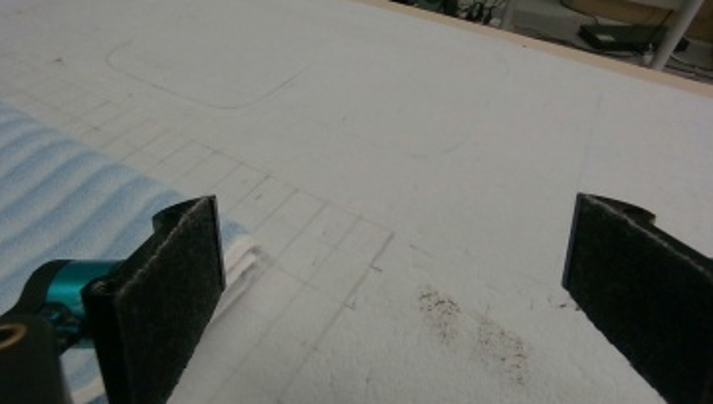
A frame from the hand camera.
The distance from the point at (185, 165) to the towel @ (6, 193) is 88 mm.
As the crow flies, the point at (611, 40) to the point at (8, 48) is 2098 mm.
The z-distance from the camera to the point at (185, 165) is 241 mm.
As the crow flies, the point at (173, 298) to the point at (438, 74) is 298 mm.
Of the pair the point at (611, 40) and the towel @ (6, 193), the one farther out is the point at (611, 40).
The point at (173, 298) lies at roughly 79 mm from the camera.
From the camera's viewpoint, the farther of the point at (228, 127) and the point at (280, 197) is the point at (228, 127).
The distance separating the point at (228, 127) and the point at (280, 197) is roughly 73 mm.
